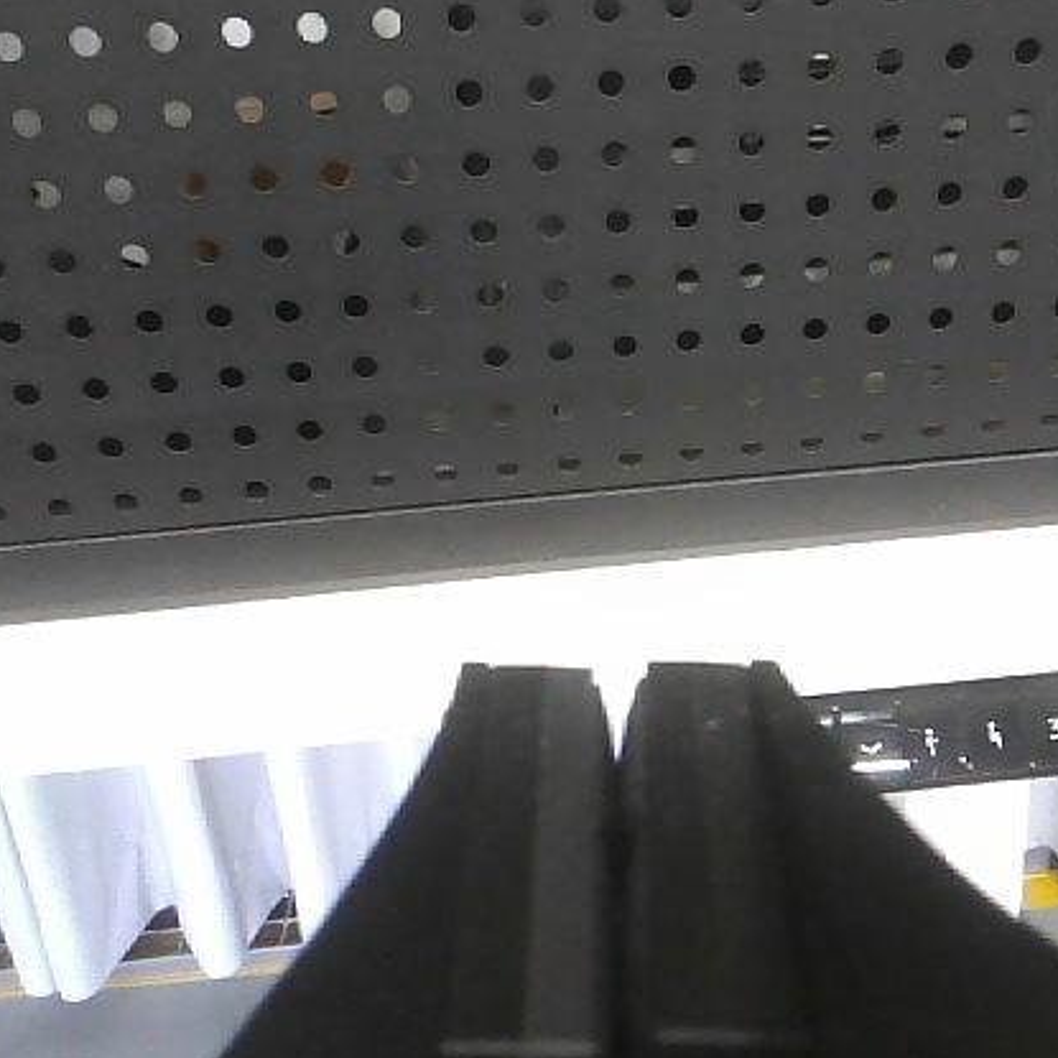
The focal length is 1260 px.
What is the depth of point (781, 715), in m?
0.100
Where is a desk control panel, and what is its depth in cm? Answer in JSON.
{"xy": [1005, 735], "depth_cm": 33.5}
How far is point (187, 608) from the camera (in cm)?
34.0
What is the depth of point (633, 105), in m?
0.292
